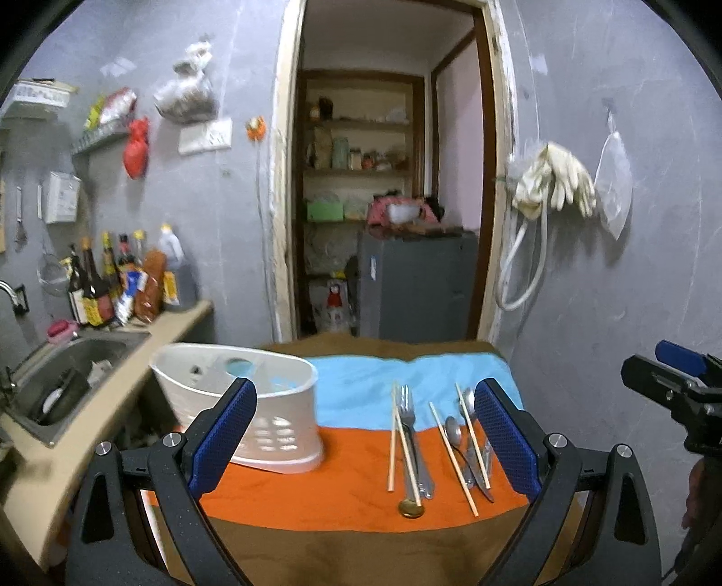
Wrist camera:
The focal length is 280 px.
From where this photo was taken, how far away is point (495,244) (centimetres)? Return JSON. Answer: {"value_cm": 86.0}
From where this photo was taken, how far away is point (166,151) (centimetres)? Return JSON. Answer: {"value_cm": 58.9}
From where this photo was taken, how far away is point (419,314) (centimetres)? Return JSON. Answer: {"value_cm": 129.3}
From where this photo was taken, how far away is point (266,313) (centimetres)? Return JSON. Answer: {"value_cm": 82.0}
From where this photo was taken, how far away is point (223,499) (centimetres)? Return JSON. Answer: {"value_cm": 21.8}
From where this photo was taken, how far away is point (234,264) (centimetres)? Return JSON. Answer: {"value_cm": 75.3}
